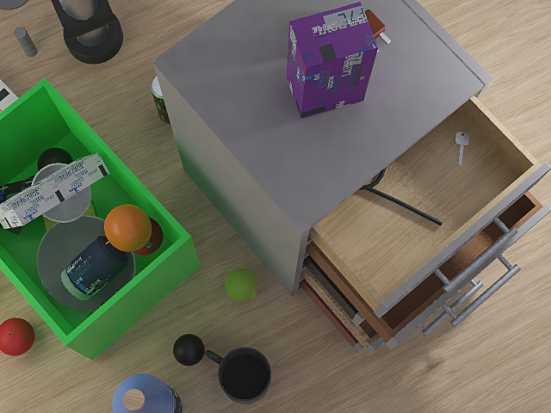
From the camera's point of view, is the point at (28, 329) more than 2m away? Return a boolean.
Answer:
false
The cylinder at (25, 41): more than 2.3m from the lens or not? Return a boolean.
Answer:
false
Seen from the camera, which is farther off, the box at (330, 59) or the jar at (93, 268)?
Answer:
The jar is the more distant one.
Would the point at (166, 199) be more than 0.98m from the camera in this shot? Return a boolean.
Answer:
true
